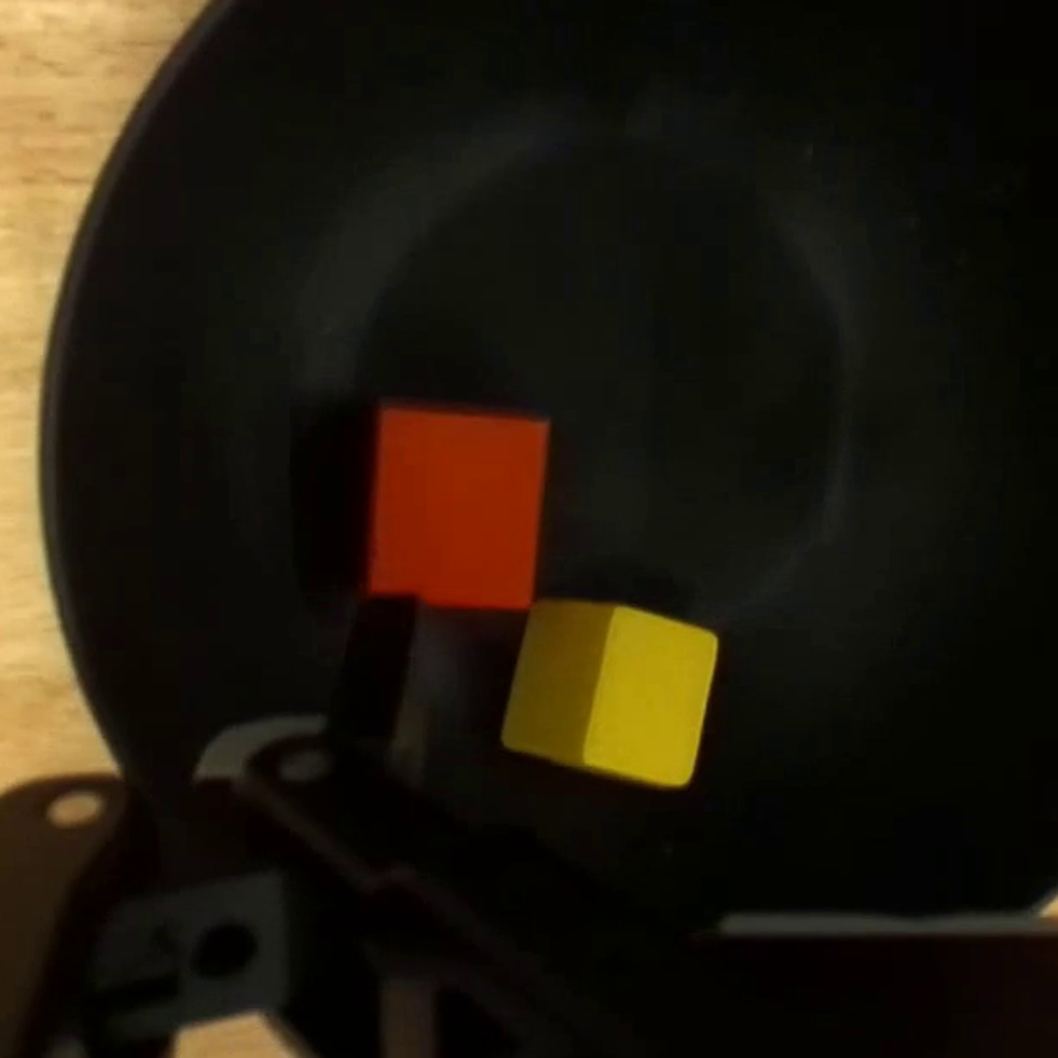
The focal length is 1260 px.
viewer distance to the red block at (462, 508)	8.0 inches
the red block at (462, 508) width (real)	1.1 inches
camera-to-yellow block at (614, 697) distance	8.2 inches
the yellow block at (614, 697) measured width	1.3 inches
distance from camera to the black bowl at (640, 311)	8.7 inches
